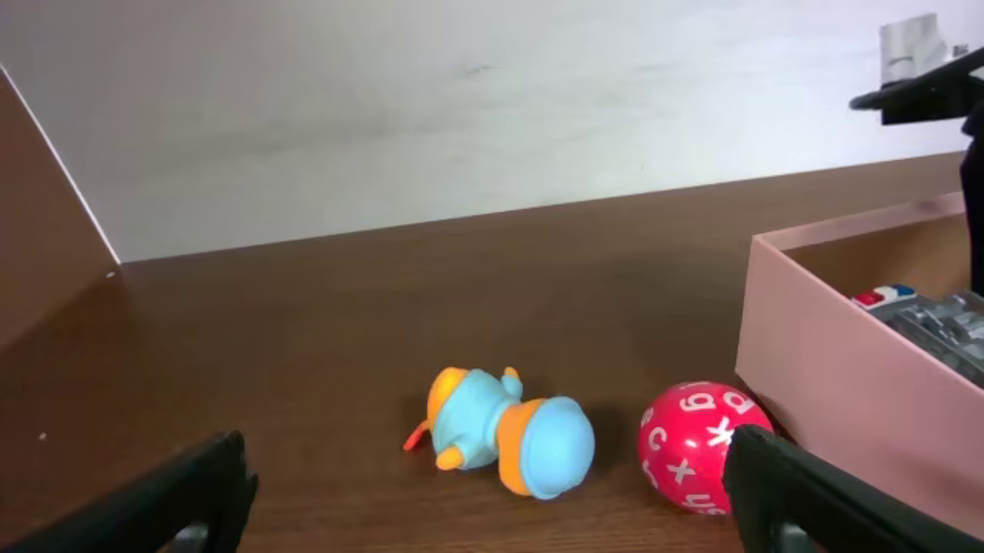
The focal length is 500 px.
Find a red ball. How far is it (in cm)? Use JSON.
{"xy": [692, 420], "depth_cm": 23.7}
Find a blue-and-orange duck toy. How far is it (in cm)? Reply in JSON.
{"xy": [534, 435], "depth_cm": 25.3}
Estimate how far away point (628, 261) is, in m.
0.471
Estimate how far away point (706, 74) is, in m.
0.543
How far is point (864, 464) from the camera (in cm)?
22.8
